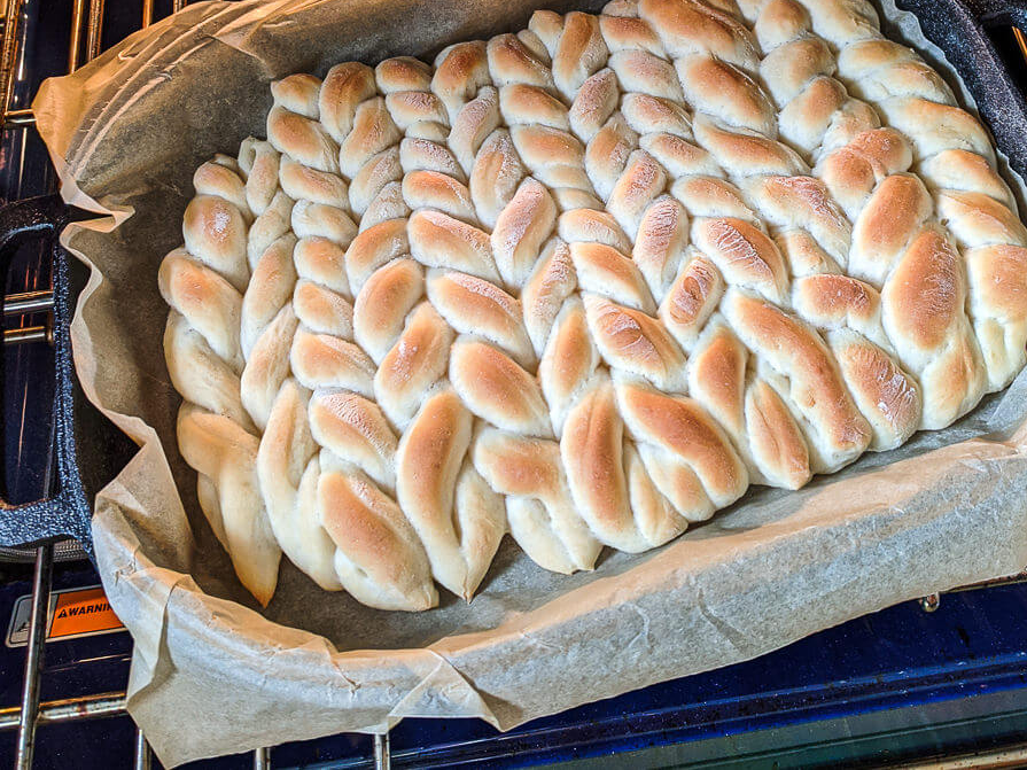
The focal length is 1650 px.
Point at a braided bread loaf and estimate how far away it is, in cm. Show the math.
Position in the image: (584, 289)
Opposite edges: (184, 398), (992, 173)
Apparent size = √((992 − 184)² + (398 − 173)²) = 839 px
Physical size ≈ 31.0 cm
Distance = focal length × physical size / apparent size = 1650 × 31.0 / 839 = 61.0 cm
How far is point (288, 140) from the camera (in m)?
0.66
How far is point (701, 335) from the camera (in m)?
0.60
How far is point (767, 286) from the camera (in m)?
0.60
